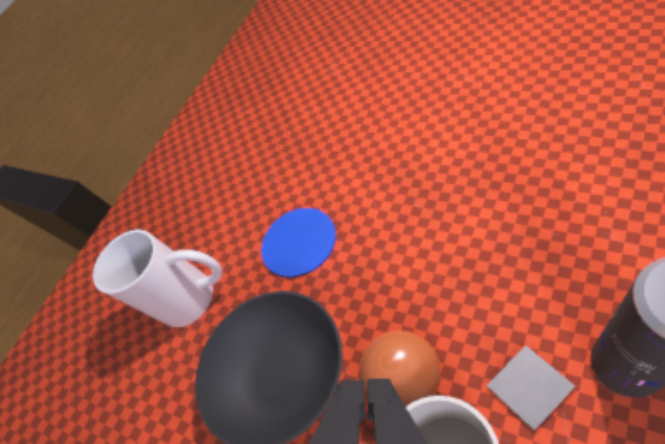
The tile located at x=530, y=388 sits 8.5 inches from the gripper's fingertips.
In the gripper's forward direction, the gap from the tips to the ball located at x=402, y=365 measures 5.3 inches.
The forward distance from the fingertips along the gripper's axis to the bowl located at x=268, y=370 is 9.1 inches.
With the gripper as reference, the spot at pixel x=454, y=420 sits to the right.
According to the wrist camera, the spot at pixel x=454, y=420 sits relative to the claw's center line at 3.7 inches down.
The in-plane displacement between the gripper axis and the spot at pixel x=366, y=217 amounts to 0.2 inches right and 2.9 inches up.
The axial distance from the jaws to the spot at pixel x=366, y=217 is 12.0 inches.
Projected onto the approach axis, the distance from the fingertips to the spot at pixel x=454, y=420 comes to 6.3 inches.
